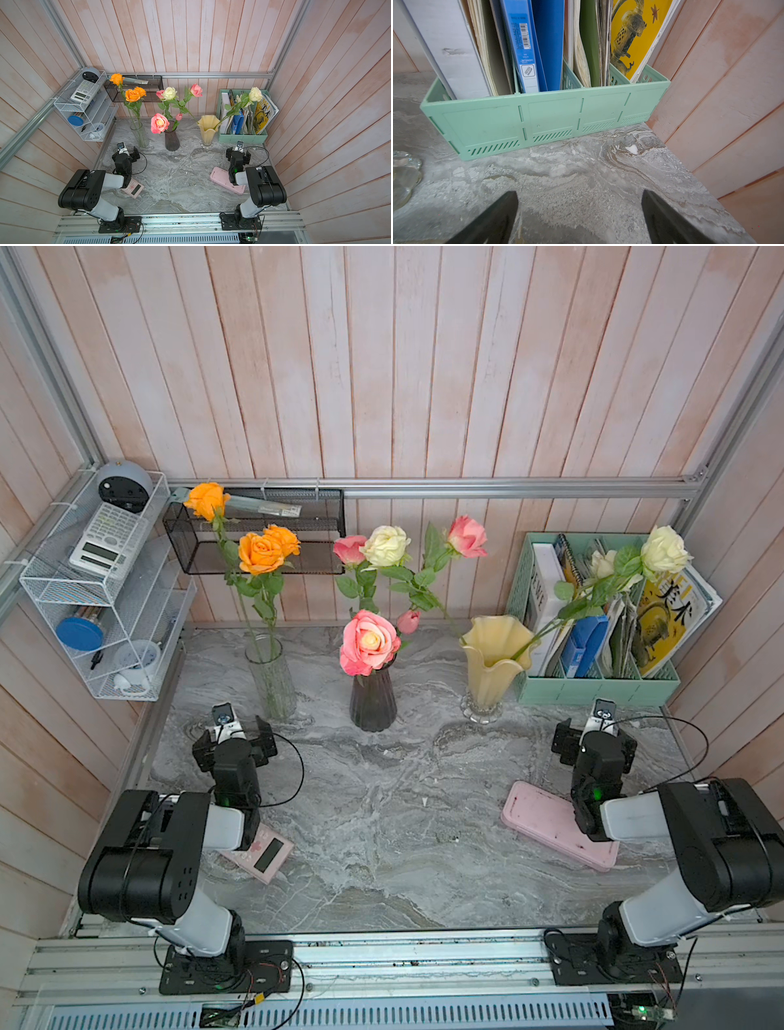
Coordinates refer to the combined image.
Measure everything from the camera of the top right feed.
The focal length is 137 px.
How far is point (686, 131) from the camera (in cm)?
25.8
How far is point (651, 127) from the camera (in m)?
0.319
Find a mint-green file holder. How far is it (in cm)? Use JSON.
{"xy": [541, 118], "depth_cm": 18.2}
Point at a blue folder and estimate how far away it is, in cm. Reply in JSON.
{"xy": [528, 42], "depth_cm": 13.7}
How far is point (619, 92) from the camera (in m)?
0.199
